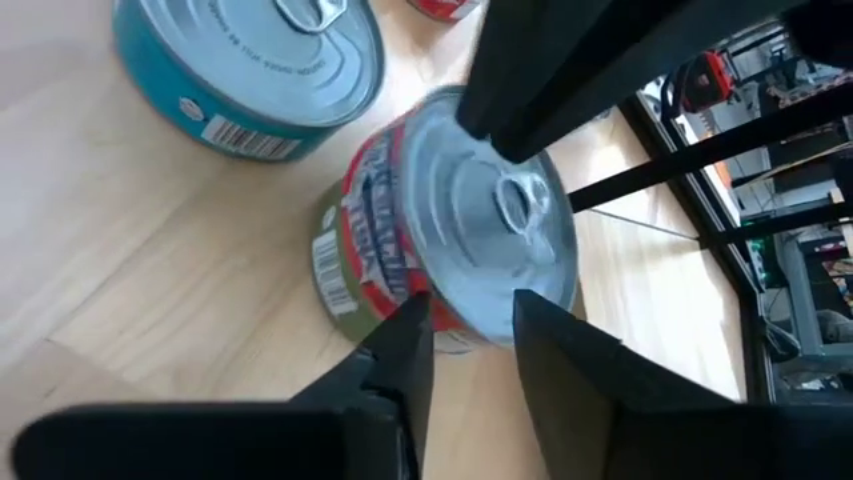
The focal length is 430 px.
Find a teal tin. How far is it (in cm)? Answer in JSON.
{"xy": [259, 71], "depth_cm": 13.5}
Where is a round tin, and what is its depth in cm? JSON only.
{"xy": [445, 220], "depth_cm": 12.2}
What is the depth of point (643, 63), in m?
0.079
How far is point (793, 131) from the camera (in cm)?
15.4
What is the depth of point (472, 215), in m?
0.129
